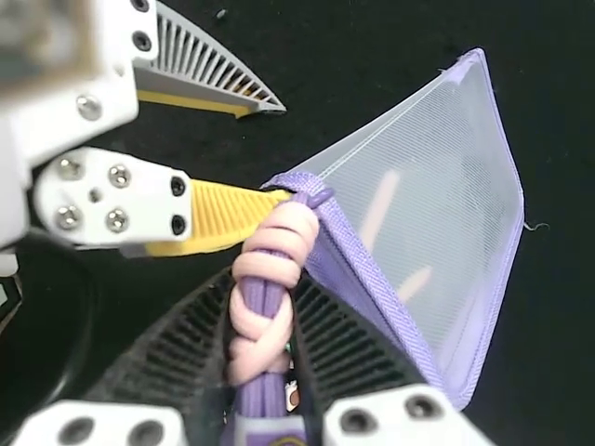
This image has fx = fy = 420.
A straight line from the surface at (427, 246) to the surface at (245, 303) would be 20.2 cm long.
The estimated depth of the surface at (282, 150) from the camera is 27.3 cm.
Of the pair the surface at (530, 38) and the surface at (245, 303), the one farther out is the surface at (530, 38).
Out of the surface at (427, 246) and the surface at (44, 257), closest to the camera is the surface at (44, 257).
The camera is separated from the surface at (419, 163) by 29.0 cm.
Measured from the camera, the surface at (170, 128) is 25.9 cm away.
